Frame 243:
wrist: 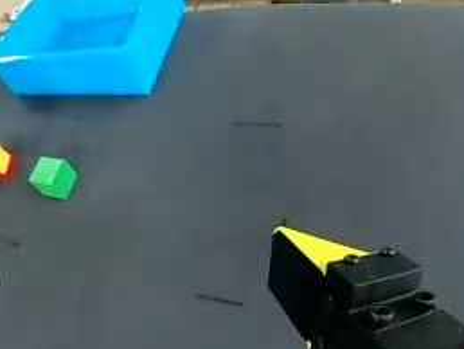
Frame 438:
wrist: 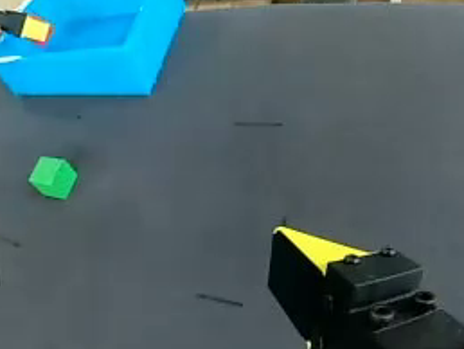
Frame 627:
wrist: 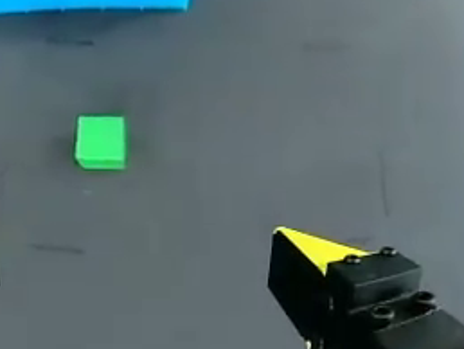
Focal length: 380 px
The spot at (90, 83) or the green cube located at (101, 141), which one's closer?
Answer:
the green cube located at (101, 141)
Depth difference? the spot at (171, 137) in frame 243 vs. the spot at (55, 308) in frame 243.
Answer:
7.5 cm
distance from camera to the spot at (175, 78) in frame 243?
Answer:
40.3 cm
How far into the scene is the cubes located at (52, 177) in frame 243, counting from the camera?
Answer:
32.7 cm
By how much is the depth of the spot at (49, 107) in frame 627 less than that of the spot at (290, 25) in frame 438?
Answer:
15.4 cm
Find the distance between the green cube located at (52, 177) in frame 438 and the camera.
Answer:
32.7 cm
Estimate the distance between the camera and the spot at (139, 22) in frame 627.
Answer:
28.1 cm
